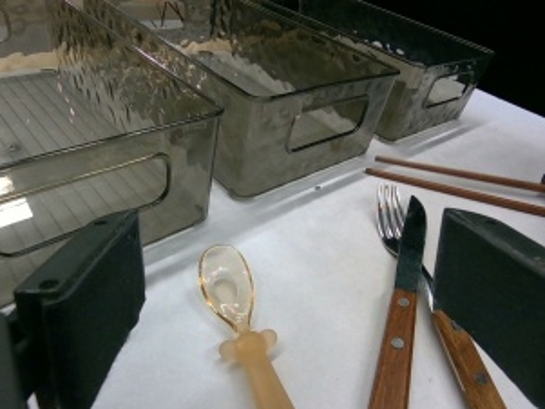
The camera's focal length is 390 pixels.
Q1. Camera-to-knife at 401,326 range? Answer in a sentence.
A1. It's roughly 199 millimeters from the lens.

Q2. Camera-to-surface at 337,129 range? Answer in a sentence.
A2. It's roughly 312 millimeters from the lens.

Q3. Camera-to-fork at 393,212 range? Answer in a sentence.
A3. It's roughly 286 millimeters from the lens.

Q4. Camera-to-amber spoon at 245,333 range? Answer in a sentence.
A4. It's roughly 183 millimeters from the lens.

Q5. Camera-to-surface at 372,346 range? Answer in a sentence.
A5. It's roughly 200 millimeters from the lens.

